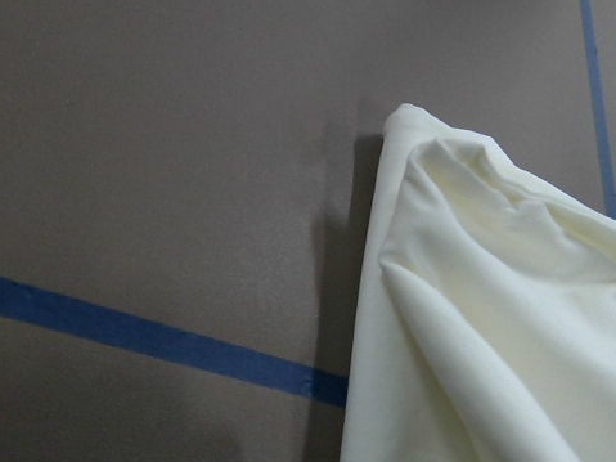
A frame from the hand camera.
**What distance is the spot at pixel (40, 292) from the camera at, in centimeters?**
16.4 cm

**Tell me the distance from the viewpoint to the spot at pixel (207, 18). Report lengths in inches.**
9.1 in

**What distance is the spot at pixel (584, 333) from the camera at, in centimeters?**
24.8 cm

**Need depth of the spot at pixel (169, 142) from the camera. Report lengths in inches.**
8.0 in

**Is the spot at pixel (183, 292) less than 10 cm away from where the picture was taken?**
no

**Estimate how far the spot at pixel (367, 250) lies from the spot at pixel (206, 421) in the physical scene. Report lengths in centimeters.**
8.6 cm

